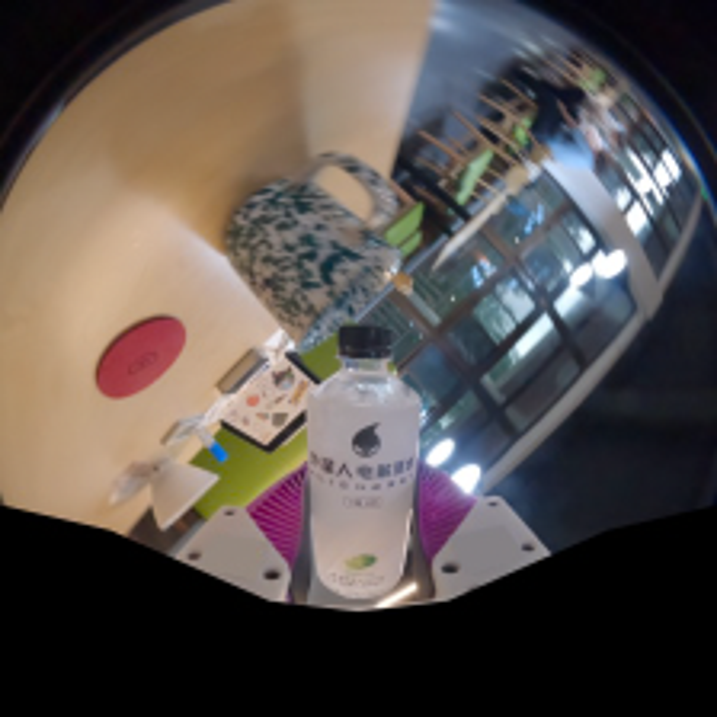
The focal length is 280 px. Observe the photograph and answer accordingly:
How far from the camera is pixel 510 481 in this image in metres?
2.831

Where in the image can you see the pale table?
[129,225]

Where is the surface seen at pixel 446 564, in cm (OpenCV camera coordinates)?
(2.5, 6.1, 6.2)

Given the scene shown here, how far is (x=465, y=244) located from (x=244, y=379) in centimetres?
329.3

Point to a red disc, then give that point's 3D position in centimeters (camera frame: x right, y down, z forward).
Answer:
[142,356], at (-17.3, 0.0, 17.1)

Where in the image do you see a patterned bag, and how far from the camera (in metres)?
(308, 232), 0.147 metres

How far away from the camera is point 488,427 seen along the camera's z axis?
3052 mm

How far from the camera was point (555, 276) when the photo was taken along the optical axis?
284.8 centimetres

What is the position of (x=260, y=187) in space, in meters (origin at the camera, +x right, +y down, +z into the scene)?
(-0.066, -0.112, 0.151)

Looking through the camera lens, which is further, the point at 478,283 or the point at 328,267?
the point at 478,283

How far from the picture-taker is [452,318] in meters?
3.046

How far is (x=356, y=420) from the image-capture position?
4.10 inches

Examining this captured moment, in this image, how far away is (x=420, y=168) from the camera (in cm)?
222.2

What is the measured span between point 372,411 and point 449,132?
9.337 ft

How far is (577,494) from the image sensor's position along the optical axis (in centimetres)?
210.3

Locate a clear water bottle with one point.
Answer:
[363,465]

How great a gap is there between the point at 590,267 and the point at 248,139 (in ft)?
14.317

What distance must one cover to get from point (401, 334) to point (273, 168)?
301.0cm

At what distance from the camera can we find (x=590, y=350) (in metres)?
2.801

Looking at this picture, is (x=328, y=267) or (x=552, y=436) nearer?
(x=328, y=267)

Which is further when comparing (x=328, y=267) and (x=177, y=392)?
(x=177, y=392)
